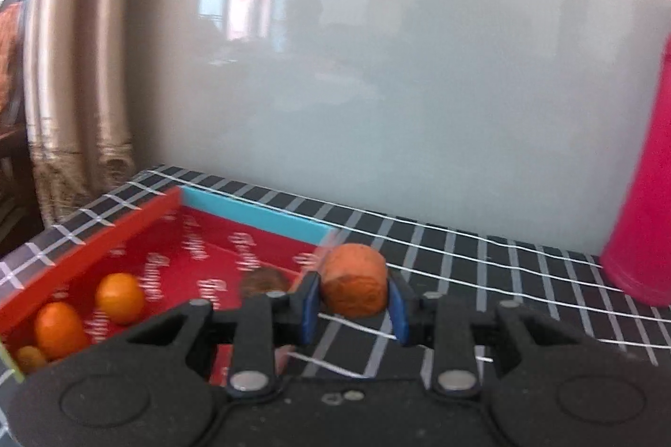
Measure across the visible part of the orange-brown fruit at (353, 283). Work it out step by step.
Physical size ~ 2.9 cm
Opposite edges: (353, 244), (354, 317)
Size in pixels = sqrt((354 - 353)**2 + (317 - 244)**2) = 73 px
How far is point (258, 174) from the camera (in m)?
0.52
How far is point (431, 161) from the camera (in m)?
0.44
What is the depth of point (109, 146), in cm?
49.4
